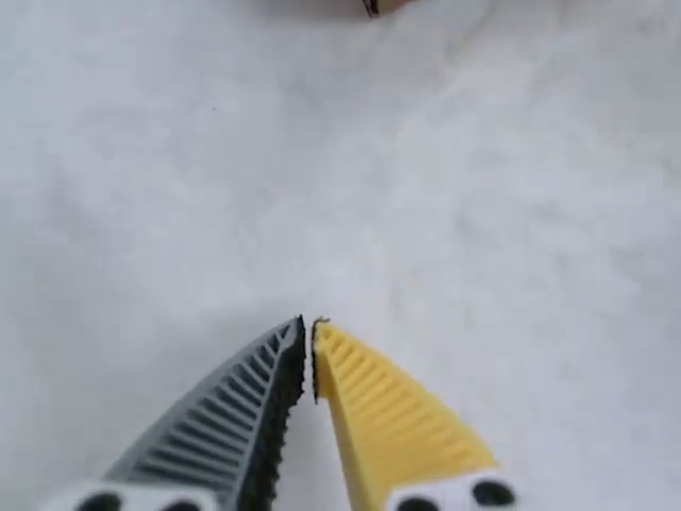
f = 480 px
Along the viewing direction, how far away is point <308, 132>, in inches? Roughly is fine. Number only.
7
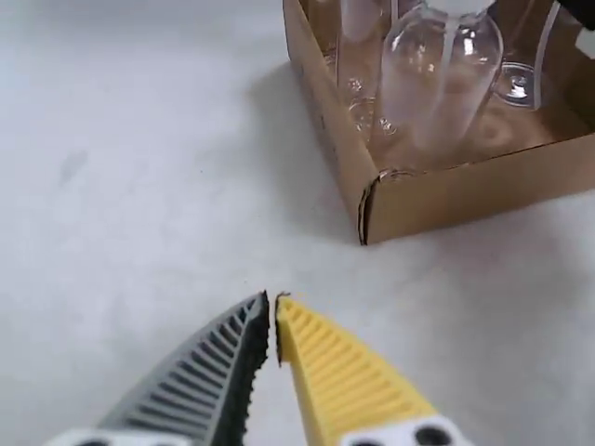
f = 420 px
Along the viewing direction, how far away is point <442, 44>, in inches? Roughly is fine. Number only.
6
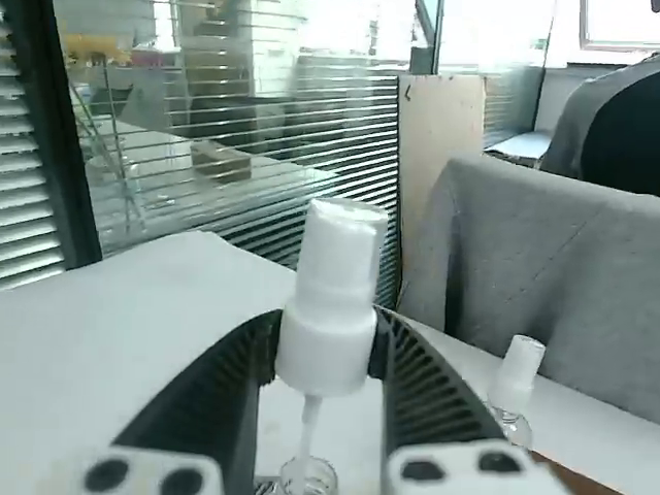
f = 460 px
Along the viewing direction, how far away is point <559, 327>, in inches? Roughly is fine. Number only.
19
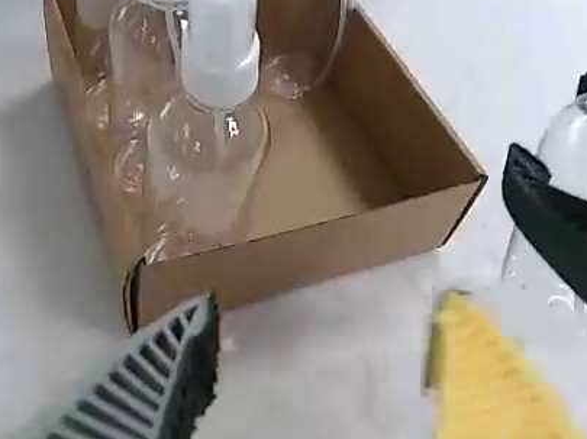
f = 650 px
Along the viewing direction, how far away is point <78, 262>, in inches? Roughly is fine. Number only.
11
